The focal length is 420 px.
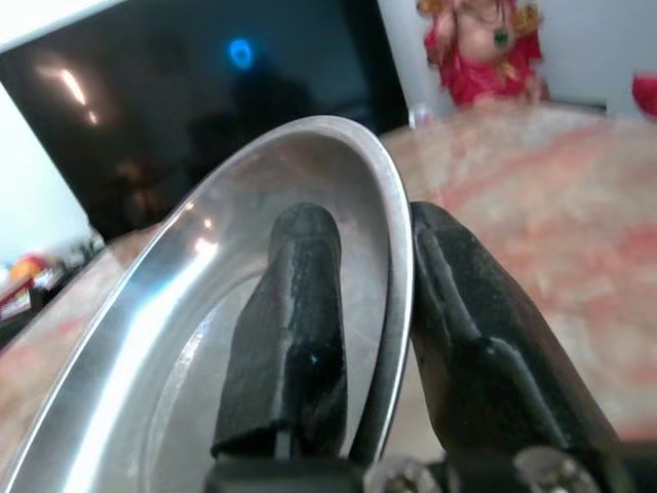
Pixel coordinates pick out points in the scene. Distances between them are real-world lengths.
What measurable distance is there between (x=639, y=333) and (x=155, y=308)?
0.253 m

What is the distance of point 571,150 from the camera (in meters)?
0.456

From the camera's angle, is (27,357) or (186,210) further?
(27,357)

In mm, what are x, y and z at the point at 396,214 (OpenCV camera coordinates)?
(14, -5, 86)

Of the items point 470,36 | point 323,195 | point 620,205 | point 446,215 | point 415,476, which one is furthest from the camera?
point 470,36

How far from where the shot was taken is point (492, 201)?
41.1 cm

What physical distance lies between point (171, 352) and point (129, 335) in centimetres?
3.2

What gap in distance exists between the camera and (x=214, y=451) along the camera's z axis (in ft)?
0.212

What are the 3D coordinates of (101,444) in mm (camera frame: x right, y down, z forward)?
(-105, 95, 191)

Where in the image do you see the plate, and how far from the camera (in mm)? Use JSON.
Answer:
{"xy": [195, 307], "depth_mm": 212}

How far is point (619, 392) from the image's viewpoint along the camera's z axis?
0.614 ft

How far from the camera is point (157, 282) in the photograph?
22.6 centimetres

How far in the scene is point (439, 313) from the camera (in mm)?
65

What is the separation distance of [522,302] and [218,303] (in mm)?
166

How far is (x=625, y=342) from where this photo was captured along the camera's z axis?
8.25 inches

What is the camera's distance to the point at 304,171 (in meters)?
0.174

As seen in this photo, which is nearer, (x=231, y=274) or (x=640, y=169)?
(x=231, y=274)

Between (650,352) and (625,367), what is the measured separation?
0.015m
